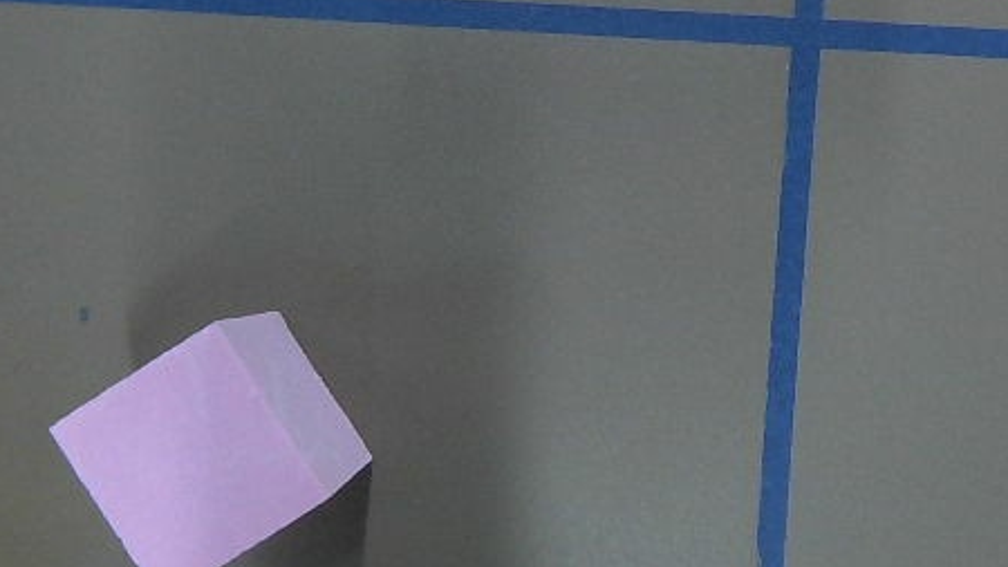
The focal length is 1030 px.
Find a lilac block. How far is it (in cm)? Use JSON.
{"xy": [200, 453], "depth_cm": 30.7}
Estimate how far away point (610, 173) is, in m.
0.364
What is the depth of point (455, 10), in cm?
36.3
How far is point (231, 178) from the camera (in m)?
0.366
